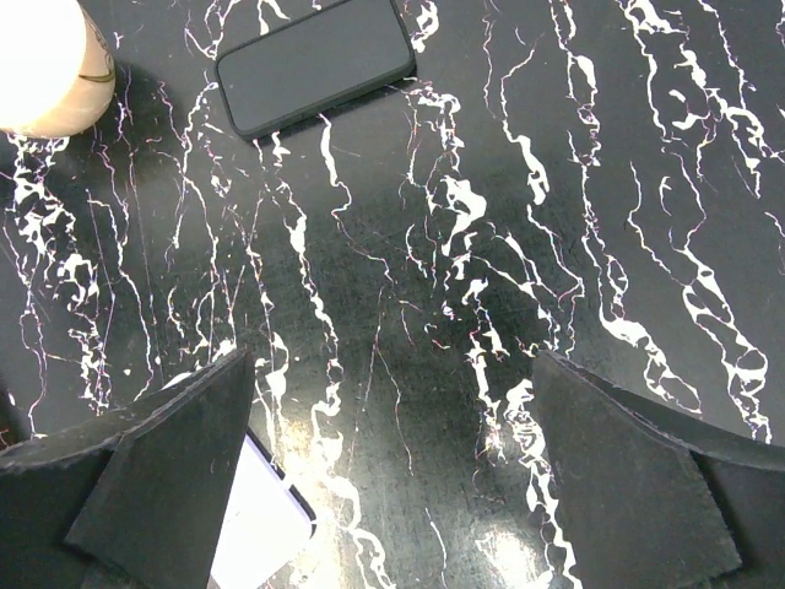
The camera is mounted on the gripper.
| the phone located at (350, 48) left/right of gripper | left |
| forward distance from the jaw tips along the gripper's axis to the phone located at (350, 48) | 29.8 cm |
